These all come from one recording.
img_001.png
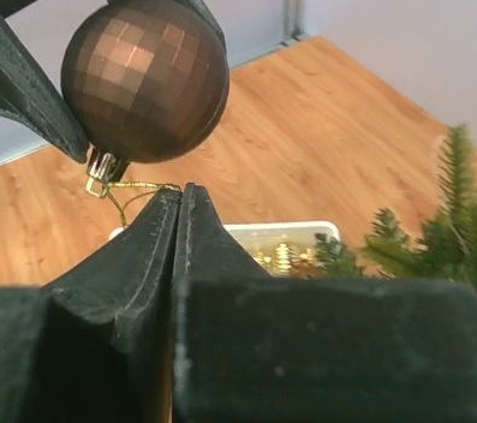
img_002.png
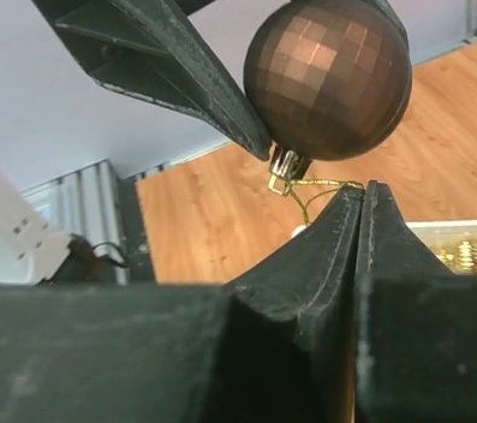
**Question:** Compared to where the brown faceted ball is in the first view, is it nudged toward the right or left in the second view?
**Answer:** right

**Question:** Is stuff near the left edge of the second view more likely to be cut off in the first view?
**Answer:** yes

